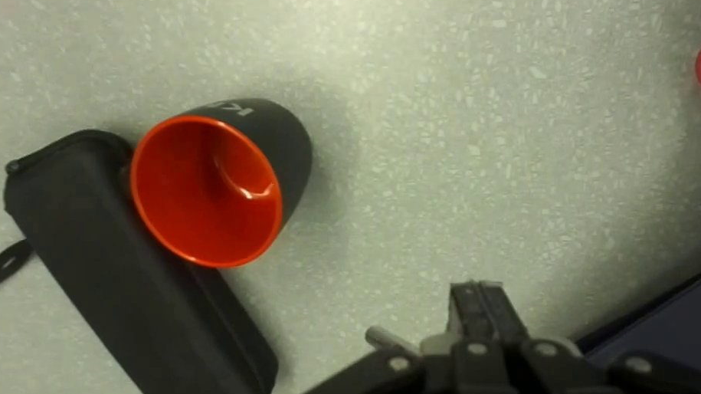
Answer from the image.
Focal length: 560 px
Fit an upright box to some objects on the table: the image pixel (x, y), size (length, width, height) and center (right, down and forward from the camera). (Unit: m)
black and orange cup: [216, 184], [0.088, 0.087, 0.090], [-0.070, -0.014, 0.351] m

